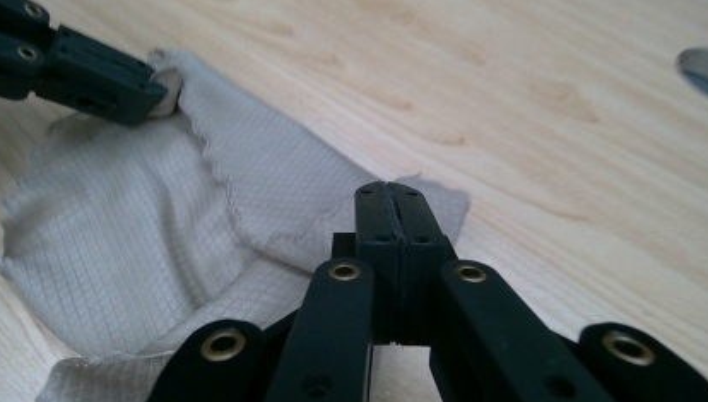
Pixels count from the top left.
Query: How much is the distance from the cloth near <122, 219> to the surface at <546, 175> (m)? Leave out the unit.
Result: 0.184
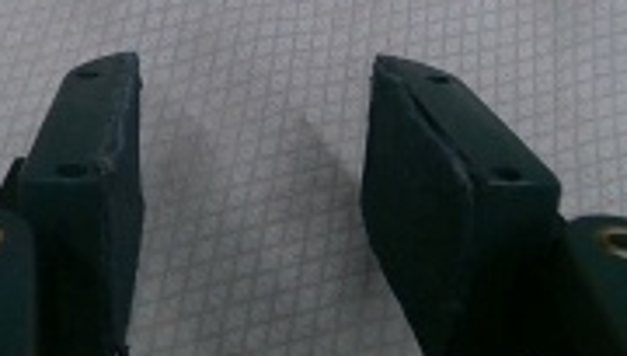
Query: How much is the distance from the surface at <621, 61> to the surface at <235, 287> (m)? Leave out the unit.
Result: 0.075
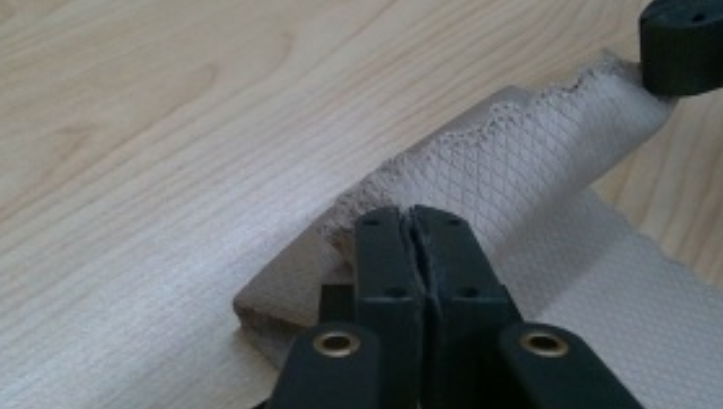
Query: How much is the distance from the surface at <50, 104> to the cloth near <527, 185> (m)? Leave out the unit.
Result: 0.142
